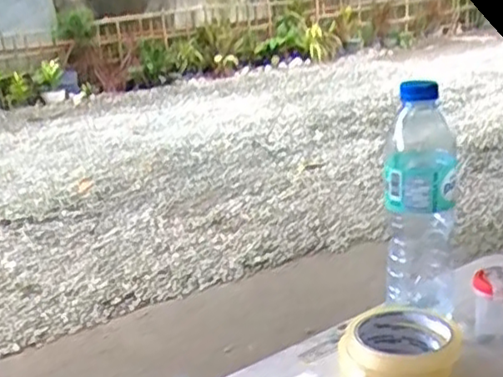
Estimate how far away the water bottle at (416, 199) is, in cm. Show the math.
Edge pixels: (419, 80), (419, 308)
Actual size ≈ 20.6 cm
Size in the image = 308 − 80 = 228 px
Focal length ≈ 660 px
Depth = focal length × actual size ÷ size in the image = 660 × 20.6 ÷ 228 = 59.6 cm
